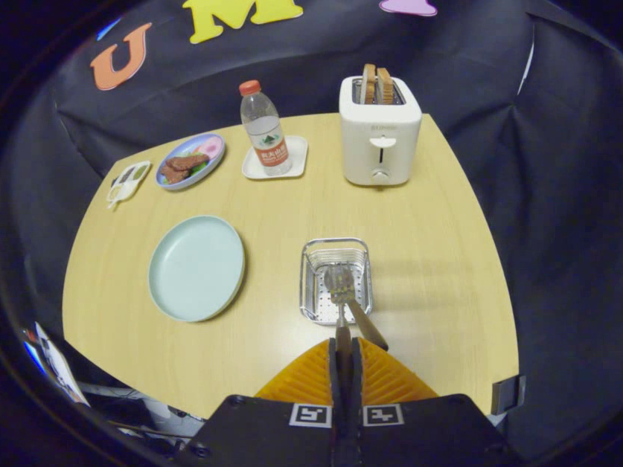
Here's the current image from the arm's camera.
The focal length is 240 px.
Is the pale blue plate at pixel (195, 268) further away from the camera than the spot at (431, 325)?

Yes

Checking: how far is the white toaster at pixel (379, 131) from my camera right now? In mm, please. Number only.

297

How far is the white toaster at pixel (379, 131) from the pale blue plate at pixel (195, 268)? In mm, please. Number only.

391

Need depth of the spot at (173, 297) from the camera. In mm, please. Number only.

361

